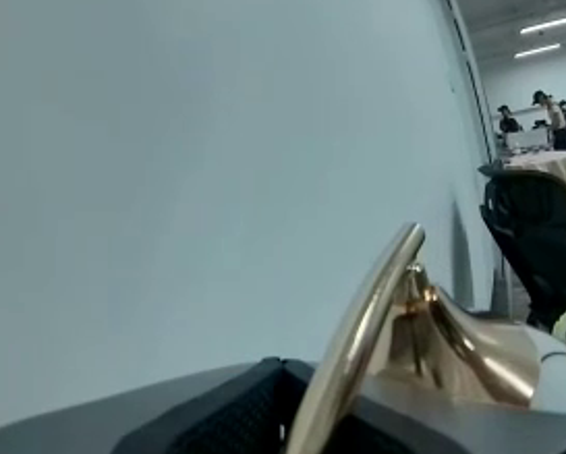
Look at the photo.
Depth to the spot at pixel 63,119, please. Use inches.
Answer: That's 6.0 in.
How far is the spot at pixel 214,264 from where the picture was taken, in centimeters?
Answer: It's 22.8 cm away.
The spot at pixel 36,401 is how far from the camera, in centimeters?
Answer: 12.8 cm.
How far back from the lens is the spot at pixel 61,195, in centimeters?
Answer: Approximately 15.0 cm.
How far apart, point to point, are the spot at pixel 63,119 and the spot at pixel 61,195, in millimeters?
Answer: I get 45 mm.
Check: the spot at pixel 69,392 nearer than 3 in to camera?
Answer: no
